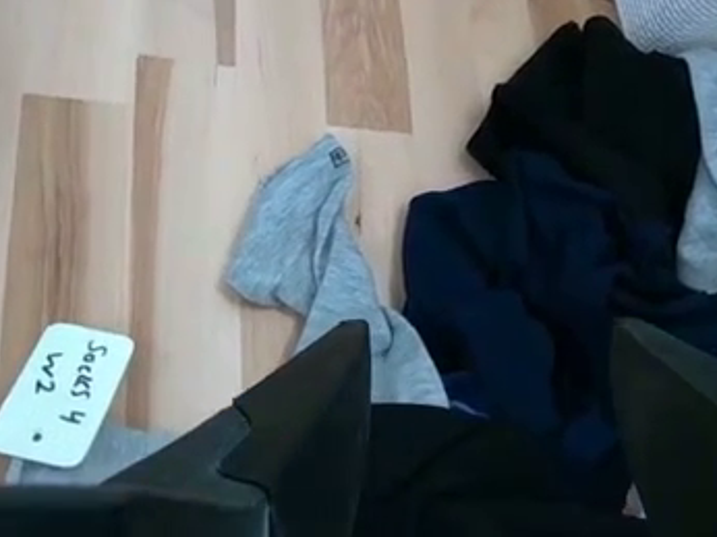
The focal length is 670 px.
If pixel rows were numbered from the bottom of the photo upward, which of the paper tag @ (44, 428) or the small grey sock @ (301, 272) would sit on a lower-numbered row?
Answer:
The paper tag
Would denying that the paper tag @ (44, 428) is to the left of the small grey sock @ (301, 272) be a mistake?
Answer:
Yes
In a horizontally flipped copy of this image, which side of the small grey sock @ (301, 272) would the paper tag @ (44, 428) be on, left or right?
Answer:
Right
Suppose the black garment @ (471, 531) moved straight down the image without any sideways drift. Would it end up in the left half of the frame?
Answer:
No
